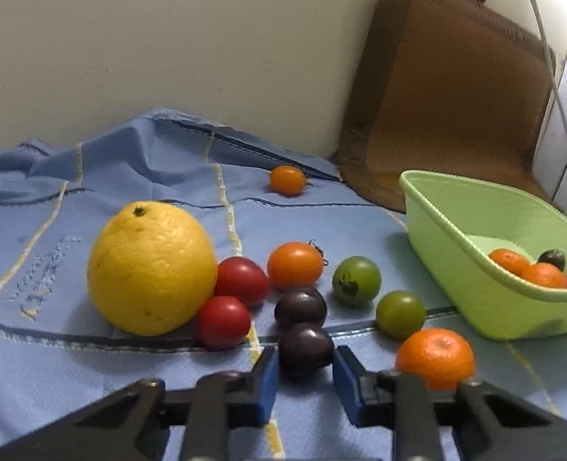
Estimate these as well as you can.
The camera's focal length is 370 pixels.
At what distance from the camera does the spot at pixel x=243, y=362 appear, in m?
0.164 metres

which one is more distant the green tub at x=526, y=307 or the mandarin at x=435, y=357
the green tub

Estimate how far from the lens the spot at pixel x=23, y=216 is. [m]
0.255 metres

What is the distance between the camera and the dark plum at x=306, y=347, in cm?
14.4 centimetres

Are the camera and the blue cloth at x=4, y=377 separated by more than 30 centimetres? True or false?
false

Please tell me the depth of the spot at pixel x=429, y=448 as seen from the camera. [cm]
5.9 centimetres

